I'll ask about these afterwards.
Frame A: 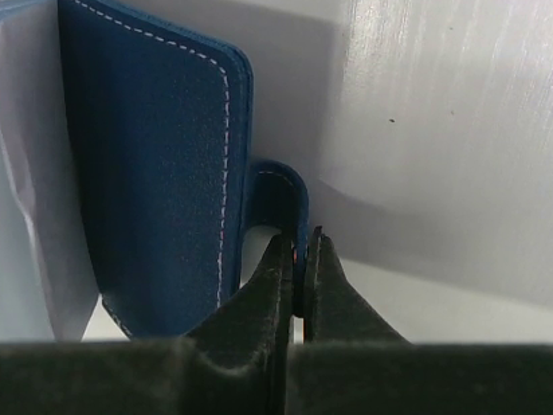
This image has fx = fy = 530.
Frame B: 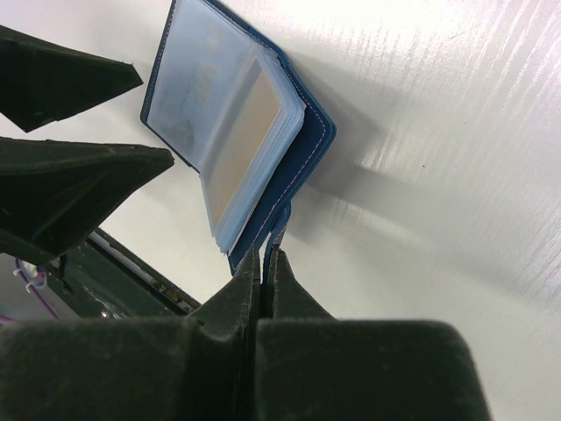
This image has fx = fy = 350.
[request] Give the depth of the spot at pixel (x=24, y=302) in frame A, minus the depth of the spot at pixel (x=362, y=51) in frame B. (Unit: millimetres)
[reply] -37 mm.
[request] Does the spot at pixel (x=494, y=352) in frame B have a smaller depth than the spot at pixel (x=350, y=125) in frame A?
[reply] No.
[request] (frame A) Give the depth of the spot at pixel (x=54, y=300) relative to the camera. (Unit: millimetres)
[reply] 138 mm.
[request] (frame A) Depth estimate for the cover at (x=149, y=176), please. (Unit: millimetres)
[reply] 126 mm.
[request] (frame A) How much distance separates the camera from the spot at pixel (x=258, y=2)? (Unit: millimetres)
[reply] 118 mm.
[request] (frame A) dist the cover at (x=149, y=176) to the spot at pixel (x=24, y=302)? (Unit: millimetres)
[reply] 41 mm.
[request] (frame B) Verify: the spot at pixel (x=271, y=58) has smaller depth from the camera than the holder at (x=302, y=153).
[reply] No.
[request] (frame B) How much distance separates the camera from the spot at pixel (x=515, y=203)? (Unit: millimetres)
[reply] 149 mm.
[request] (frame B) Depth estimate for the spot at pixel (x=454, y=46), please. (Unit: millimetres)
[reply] 145 mm.
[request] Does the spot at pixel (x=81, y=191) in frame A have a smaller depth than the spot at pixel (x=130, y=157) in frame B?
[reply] Yes.
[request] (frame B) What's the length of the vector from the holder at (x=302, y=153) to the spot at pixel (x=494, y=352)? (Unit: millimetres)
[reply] 141 mm.
